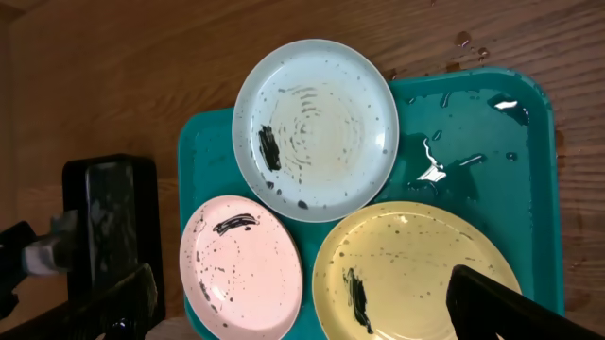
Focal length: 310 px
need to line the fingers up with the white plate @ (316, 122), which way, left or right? right
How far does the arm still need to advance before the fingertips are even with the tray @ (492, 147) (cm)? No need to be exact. about 18 cm
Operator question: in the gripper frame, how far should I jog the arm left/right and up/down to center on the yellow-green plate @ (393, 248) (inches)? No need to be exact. right 4 in, down 5 in
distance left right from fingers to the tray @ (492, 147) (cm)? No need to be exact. right 17 cm
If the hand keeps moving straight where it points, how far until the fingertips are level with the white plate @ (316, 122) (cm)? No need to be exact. about 25 cm
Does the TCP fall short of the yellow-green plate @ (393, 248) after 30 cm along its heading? nope
